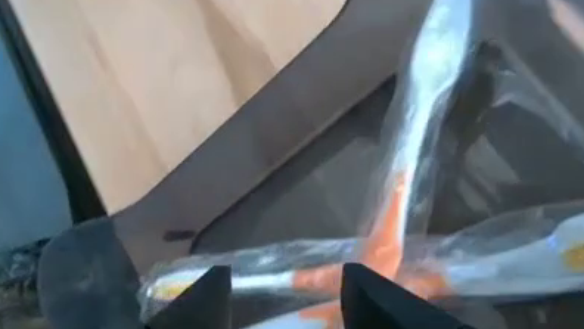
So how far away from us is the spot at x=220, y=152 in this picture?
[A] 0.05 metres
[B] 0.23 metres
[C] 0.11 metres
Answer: [B]
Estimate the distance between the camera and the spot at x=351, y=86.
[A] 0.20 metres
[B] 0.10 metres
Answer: [A]
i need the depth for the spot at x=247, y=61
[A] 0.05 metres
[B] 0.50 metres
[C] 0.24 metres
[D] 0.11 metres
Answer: [C]
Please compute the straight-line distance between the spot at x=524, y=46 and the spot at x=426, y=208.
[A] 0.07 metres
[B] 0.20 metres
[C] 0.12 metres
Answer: [A]
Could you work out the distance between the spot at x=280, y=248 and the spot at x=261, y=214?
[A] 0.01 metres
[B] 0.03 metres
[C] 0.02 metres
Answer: [B]
